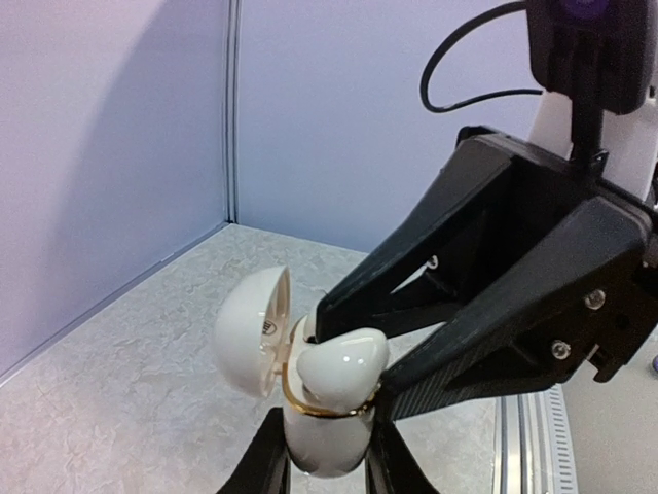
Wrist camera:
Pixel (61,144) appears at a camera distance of 46 centimeters.
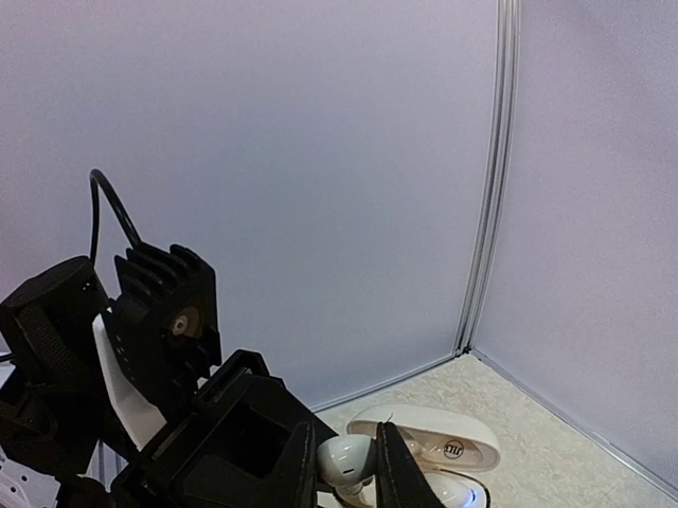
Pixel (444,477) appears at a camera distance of 9 centimeters.
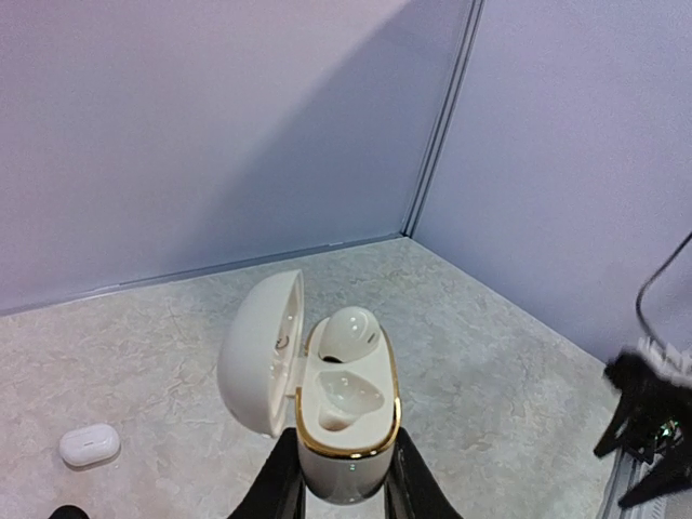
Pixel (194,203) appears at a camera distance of 58 centimeters.
